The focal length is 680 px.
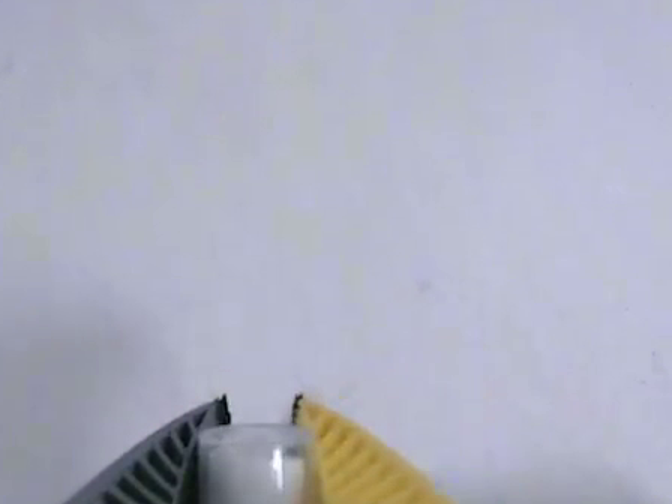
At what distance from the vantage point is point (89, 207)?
18.6 centimetres

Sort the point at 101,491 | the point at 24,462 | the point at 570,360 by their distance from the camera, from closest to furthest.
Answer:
1. the point at 101,491
2. the point at 24,462
3. the point at 570,360

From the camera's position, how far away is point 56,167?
18.8cm

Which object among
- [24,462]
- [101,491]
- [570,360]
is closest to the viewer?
[101,491]

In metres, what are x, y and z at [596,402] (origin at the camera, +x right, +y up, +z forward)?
(0.075, -0.043, 0.198)

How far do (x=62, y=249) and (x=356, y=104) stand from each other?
3.76 inches

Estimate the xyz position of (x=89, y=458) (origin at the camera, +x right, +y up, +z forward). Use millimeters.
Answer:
(-64, -53, 170)

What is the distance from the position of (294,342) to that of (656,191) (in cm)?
12.2

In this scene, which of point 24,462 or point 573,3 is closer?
point 24,462

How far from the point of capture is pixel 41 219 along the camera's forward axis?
0.601 feet

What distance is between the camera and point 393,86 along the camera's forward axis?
0.691 feet

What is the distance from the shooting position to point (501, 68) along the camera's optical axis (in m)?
0.219

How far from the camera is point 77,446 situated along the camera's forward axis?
0.559ft

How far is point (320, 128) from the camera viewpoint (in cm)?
20.4

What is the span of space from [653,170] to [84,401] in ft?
0.599

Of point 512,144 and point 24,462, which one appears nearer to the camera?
point 24,462

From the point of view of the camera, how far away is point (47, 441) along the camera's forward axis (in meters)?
0.169

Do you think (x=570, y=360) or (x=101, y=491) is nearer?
(x=101, y=491)

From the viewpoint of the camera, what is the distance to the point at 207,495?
0.352ft

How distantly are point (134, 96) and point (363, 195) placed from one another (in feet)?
0.240

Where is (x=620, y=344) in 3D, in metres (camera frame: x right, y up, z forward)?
(0.083, -0.027, 0.204)

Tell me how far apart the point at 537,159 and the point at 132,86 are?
0.124m

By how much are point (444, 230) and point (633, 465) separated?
0.279 ft
